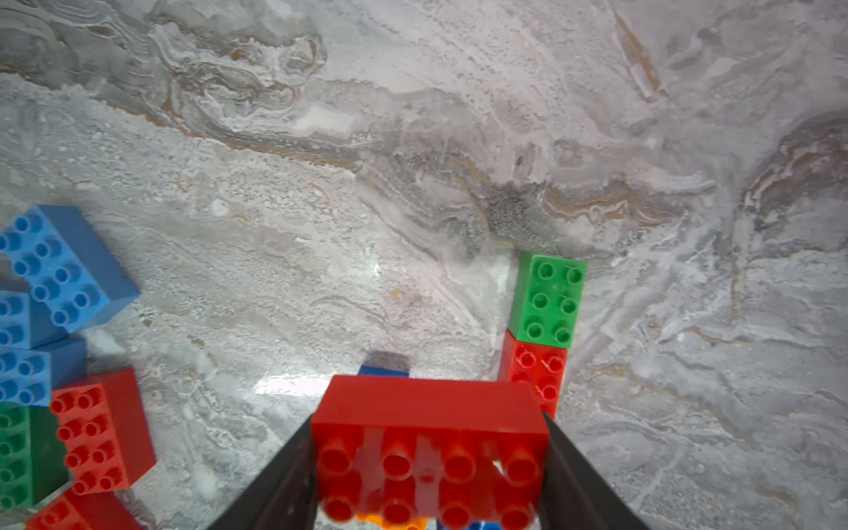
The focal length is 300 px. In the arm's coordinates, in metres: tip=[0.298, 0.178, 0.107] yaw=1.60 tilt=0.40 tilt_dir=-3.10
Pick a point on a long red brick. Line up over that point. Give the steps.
Long red brick: pixel (432, 458)
Going straight down, the gripper lands at: (426, 429)
Offset right in the image ≈ 0.002 m
Offset up in the image ≈ 0.004 m
Image right, in the arm's axes = (cos(yaw), sin(yaw)) = (cos(1.60), sin(1.60)) = (-0.029, 1.000)
Image up, in the arm's axes = (-sin(yaw), cos(yaw)) = (-1.000, -0.029)
Move = offset right × image right + offset up × image up = 0.002 × (-0.029, 1.000) + 0.004 × (-1.000, -0.029) = (-0.004, 0.002) m
Goal = tip + move = (0.298, 0.178) + (-0.004, 0.002) = (0.294, 0.180) m
Distance to move = √((-0.004)² + 0.002²) = 0.004 m
Lined up before moving (within 0.02 m)? 0.004 < 0.02, so yes
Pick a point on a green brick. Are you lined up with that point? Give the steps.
Green brick: pixel (548, 300)
Going straight down, the gripper lands at: (426, 429)
Offset right in the image ≈ 0.067 m
Offset up in the image ≈ 0.026 m
Image right, in the arm's axes = (cos(yaw), sin(yaw)) = (cos(1.60), sin(1.60)) = (-0.029, 1.000)
Image up, in the arm's axes = (-sin(yaw), cos(yaw)) = (-1.000, -0.029)
Move = offset right × image right + offset up × image up = 0.067 × (-0.029, 1.000) + 0.026 × (-1.000, -0.029) = (-0.028, 0.066) m
Goal = tip + move = (0.298, 0.178) + (-0.028, 0.066) = (0.270, 0.244) m
Distance to move = √((-0.028)² + 0.066²) = 0.072 m
Lined up (within 0.02 m)? 0.072 ≥ 0.02, so no
